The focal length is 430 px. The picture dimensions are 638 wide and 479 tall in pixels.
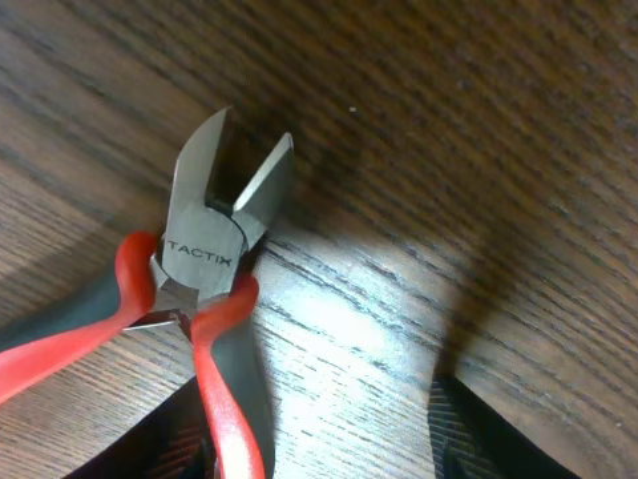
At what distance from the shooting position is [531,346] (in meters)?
0.09

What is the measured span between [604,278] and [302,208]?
0.197 ft

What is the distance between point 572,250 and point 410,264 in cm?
3.0

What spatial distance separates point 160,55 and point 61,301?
0.05m

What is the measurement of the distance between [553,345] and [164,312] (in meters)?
0.08

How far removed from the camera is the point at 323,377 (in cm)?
9.5

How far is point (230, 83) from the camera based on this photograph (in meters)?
0.07

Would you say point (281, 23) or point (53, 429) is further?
point (53, 429)

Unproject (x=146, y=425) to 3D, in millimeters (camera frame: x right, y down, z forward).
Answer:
(-27, 30, 69)

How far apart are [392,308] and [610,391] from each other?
56 mm

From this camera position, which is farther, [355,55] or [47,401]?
[47,401]

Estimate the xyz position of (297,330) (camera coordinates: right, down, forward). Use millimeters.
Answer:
(-4, 19, 89)

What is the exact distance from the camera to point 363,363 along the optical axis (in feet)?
0.30

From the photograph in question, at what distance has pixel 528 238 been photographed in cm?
7.9

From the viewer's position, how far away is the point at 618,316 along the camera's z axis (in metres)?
0.09

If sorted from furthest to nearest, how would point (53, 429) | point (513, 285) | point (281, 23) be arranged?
point (53, 429) → point (513, 285) → point (281, 23)

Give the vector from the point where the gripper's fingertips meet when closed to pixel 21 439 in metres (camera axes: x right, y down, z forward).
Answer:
(-0.074, 0.015, 0.011)

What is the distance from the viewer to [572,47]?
6.4 cm

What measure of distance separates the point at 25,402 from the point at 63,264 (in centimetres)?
4.2

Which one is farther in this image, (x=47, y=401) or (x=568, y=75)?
(x=47, y=401)

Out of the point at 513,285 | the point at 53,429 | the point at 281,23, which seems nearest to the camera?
the point at 281,23

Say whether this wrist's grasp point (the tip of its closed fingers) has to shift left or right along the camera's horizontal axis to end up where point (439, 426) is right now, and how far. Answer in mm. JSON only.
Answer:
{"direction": "right", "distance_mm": 24}

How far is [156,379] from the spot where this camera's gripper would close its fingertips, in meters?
0.04

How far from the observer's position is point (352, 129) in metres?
0.07

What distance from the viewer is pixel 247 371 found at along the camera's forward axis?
8.8 centimetres

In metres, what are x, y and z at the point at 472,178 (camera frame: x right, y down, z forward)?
(0.026, -0.010, 0.074)
